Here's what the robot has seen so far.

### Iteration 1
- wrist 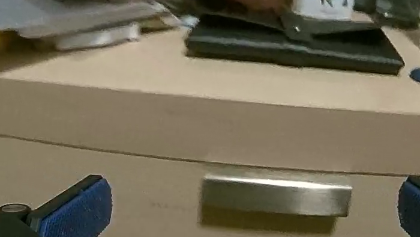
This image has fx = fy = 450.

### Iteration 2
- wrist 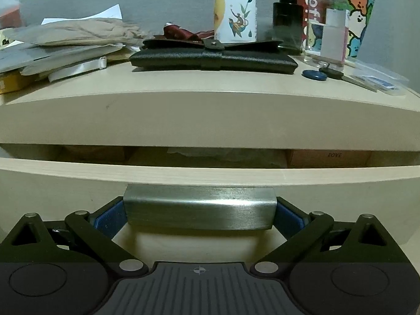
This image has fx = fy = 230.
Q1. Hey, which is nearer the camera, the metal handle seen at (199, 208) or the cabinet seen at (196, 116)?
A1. Pretty sure it's the metal handle.

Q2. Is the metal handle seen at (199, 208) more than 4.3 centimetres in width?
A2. No

